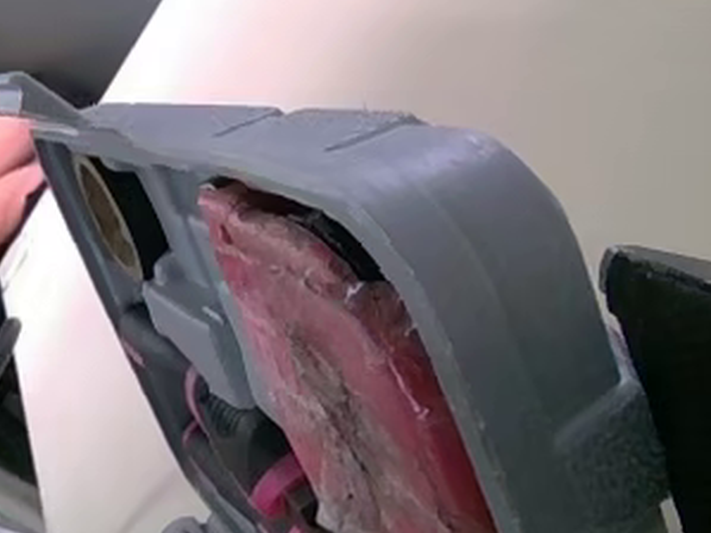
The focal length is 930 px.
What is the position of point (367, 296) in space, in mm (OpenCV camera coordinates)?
(1, 3, 89)

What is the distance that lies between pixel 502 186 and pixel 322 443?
0.151ft

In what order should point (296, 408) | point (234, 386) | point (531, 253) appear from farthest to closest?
point (234, 386) → point (296, 408) → point (531, 253)

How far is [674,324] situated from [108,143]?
90mm

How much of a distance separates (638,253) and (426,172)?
0.105 feet

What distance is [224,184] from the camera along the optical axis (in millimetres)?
115

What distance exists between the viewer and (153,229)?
0.170 meters

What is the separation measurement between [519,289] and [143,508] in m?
0.294

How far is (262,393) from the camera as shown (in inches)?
5.23

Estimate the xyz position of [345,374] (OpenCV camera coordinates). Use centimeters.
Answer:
(-0.1, 1.1, 9.7)

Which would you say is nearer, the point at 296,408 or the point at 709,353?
the point at 709,353

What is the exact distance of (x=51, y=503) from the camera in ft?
1.380

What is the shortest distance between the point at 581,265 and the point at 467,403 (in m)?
0.017

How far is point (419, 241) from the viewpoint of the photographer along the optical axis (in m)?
0.078

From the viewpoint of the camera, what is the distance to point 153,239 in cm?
17.0

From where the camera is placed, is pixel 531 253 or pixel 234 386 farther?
pixel 234 386

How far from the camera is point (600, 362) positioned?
86 mm

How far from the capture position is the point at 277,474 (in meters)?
0.165

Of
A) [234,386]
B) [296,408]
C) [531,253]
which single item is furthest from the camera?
[234,386]

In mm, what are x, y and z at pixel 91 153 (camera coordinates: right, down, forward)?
(-47, -20, 160)

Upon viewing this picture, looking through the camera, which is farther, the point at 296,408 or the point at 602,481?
the point at 296,408

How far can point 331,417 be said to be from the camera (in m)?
0.108
